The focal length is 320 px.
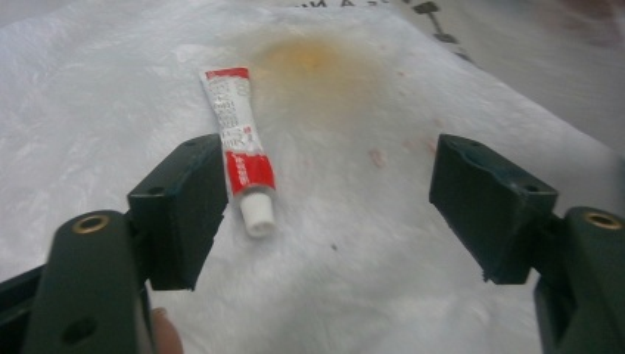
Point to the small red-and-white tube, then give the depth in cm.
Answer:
[241,148], 17.1 cm

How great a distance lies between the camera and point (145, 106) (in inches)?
7.64

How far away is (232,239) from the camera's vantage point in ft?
0.503

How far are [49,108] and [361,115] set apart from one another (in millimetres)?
189

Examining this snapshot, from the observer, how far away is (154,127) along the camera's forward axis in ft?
0.609

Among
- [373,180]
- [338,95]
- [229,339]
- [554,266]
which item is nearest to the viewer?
[554,266]

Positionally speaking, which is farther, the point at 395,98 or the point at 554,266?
the point at 395,98

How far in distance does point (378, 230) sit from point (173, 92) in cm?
15.4

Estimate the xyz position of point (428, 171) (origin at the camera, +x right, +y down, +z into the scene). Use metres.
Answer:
(0.073, -0.004, 0.202)

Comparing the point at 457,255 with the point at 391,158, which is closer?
the point at 457,255

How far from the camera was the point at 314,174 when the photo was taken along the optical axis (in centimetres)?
18.5

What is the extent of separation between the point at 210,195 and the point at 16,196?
0.119m

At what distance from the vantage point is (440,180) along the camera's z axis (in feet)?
0.344

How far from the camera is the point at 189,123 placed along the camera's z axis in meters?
0.193

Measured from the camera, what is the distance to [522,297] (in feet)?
0.524

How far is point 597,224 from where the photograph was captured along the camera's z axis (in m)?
0.068

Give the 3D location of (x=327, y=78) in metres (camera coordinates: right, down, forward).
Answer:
(0.011, -0.075, 0.243)

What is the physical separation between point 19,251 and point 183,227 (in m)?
0.111

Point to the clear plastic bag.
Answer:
[369,258]
